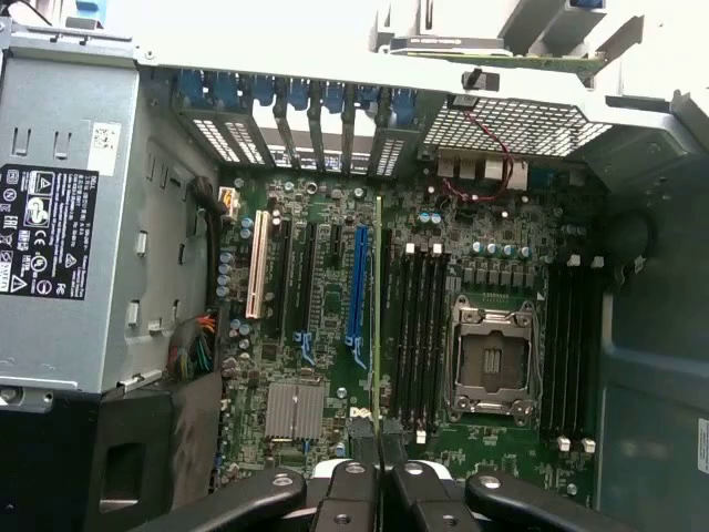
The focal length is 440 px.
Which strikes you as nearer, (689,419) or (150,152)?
(150,152)

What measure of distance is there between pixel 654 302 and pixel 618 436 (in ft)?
0.355

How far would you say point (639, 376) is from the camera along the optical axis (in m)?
0.315

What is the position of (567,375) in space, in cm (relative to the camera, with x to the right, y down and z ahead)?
(17.7, 8.6, 35.9)

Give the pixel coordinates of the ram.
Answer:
[377, 333]

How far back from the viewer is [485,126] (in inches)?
11.52

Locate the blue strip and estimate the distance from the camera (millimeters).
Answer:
[356,288], 352 millimeters

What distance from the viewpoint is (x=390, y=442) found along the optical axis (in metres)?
0.136

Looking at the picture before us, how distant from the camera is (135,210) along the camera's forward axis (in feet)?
0.754

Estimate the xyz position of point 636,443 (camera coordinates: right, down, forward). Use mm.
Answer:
(205, 125, 312)

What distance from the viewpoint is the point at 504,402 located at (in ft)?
1.161

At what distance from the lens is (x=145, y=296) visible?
25.0cm

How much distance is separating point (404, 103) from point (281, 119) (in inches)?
2.90

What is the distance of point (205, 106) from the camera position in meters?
0.257

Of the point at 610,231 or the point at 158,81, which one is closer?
the point at 158,81

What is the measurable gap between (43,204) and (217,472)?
0.781ft

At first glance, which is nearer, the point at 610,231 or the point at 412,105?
the point at 412,105

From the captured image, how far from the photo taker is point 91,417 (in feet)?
0.669

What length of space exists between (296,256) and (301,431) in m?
0.140
